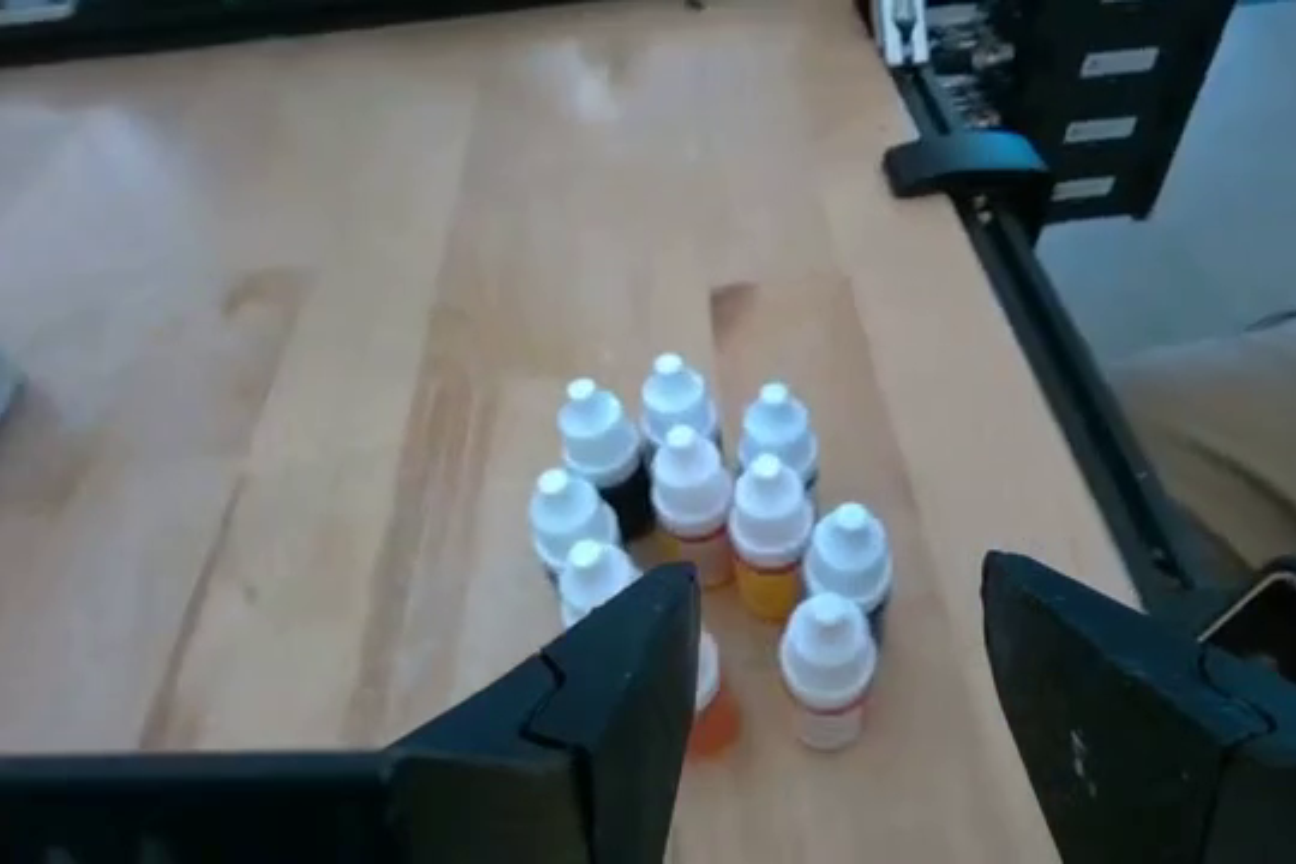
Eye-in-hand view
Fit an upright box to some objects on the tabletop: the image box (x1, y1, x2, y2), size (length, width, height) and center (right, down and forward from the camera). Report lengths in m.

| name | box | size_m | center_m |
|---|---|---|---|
| small white-capped bottle | [778, 593, 878, 751] | [0.016, 0.015, 0.044] | [0.035, 0.049, 0.146] |

